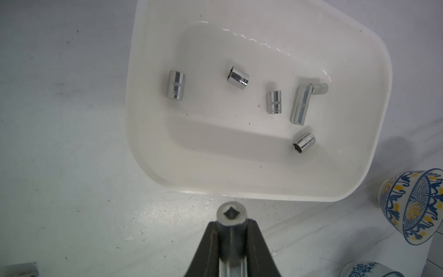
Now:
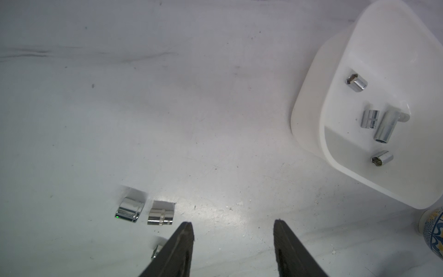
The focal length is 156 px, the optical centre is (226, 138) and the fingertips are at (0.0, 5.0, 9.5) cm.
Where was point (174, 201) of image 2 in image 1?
[34, 260]
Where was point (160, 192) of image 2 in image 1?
[10, 256]
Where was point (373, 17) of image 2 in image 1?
out of view
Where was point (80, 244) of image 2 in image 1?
out of view
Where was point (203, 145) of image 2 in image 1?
[47, 189]
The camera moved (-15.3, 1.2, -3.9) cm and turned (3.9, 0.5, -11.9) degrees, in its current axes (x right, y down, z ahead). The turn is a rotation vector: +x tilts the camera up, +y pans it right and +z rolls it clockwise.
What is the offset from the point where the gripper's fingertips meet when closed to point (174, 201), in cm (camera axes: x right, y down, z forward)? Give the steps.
In image 1: (34, 260)
Lens distortion: small
Without the rotation = (34, 260) rotated by (-3.9, -0.5, 11.9) degrees = (-3, 233)
Disparity in x = -3 - 174 = -177 px
Pixels from centre = -3 - 226 = -229 px
Depth = (focal length * move right - pixels from centre * move ahead) / disparity = (156 * (-15.3) - (-229) * (-3.9)) / (-177) = (-2386.8 - 893.1) / (-177) = -3279.9 / (-177) = 18.5 cm
Right of the camera: about -6.2 cm
Down from the camera: about 7.1 cm
Offset = (right, down, depth) - fingertips = (-6.2, 7.1, 18.5) - (0.0, 5.0, 9.5) = (-6.2, 2.1, 9.0) cm
Between the fingers? no
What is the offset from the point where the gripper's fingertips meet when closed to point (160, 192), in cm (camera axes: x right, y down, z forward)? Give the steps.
In image 1: (10, 256)
Lens distortion: small
Without the rotation = (10, 256) rotated by (-3.9, -0.5, 11.9) degrees = (-26, 224)
Disparity in x = -26 - 160 = -186 px
Pixels from centre = -26 - 226 = -252 px
Depth = (focal length * move right - pixels from centre * move ahead) / disparity = (156 * (-15.3) - (-252) * (-3.9)) / (-186) = (-2386.8 - 982.8) / (-186) = -3369.6 / (-186) = 18.1 cm
Right of the camera: about -7.7 cm
Down from the camera: about 6.0 cm
Offset = (right, down, depth) - fingertips = (-7.7, 6.0, 18.1) - (0.0, 5.0, 9.5) = (-7.7, 1.0, 8.6) cm
Between the fingers? no
